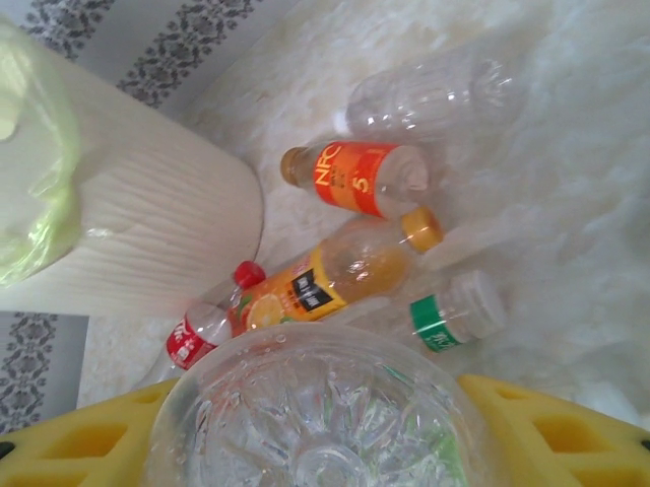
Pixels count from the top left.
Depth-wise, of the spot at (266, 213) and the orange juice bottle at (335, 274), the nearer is the orange juice bottle at (335, 274).
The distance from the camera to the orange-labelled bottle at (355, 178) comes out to 30.0 cm.
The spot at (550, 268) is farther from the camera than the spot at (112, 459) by 19.4 cm.
